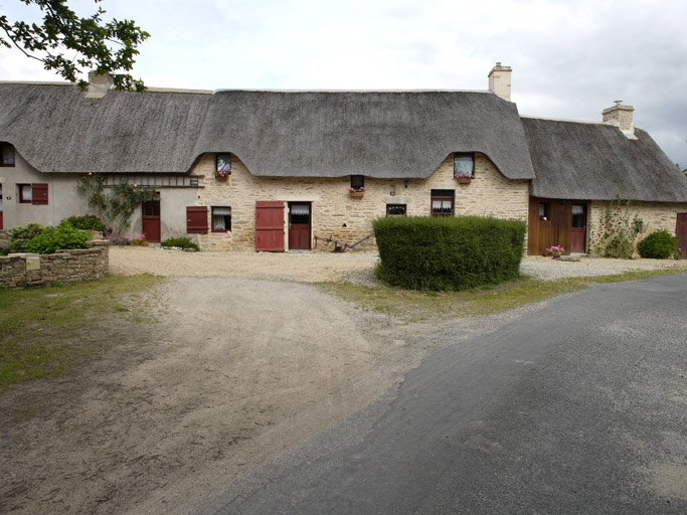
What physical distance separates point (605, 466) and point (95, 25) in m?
8.05

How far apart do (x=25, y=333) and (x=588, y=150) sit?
72.2ft

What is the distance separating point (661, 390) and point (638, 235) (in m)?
18.9

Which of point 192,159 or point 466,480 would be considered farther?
point 192,159

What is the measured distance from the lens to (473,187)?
19228mm

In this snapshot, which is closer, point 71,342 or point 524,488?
point 524,488

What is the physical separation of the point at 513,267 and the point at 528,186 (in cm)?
850

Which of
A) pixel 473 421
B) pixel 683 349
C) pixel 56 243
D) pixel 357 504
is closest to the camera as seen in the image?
pixel 357 504

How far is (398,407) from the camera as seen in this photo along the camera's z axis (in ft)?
14.0

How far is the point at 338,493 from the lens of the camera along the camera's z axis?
296cm

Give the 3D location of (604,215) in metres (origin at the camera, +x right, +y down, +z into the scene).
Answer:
(11.16, -1.79, 20.38)

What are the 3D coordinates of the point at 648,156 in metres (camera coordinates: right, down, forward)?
(14.05, -4.66, 21.89)

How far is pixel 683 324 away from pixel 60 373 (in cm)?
850

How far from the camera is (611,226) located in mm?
20284

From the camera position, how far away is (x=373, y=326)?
7385 mm

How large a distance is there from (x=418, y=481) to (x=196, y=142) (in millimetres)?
18024

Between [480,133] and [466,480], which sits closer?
[466,480]

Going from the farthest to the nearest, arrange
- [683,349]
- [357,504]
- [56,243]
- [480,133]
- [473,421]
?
1. [480,133]
2. [56,243]
3. [683,349]
4. [473,421]
5. [357,504]

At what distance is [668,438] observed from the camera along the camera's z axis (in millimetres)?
3639

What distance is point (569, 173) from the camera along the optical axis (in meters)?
20.1

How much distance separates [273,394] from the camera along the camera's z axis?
15.3 feet

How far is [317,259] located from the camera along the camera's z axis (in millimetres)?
15543

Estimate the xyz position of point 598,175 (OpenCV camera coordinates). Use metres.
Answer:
(10.98, -3.52, 20.45)
